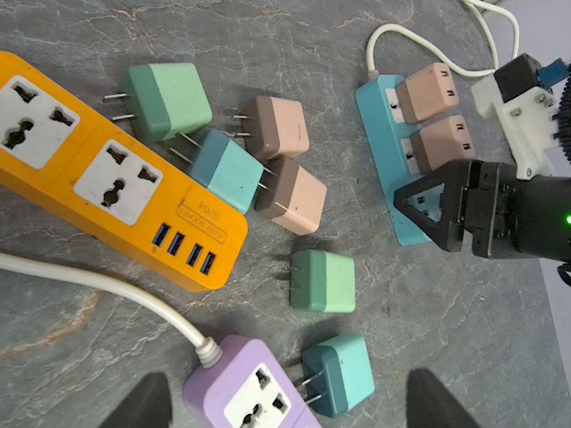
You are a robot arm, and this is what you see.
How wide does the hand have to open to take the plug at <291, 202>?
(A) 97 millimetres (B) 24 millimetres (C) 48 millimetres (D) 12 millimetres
(C)
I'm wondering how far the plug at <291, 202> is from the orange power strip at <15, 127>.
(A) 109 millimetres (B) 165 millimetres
(B)
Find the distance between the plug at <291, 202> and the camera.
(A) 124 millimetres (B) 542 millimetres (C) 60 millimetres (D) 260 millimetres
(D)
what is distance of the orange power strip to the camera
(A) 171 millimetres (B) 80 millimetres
(A)
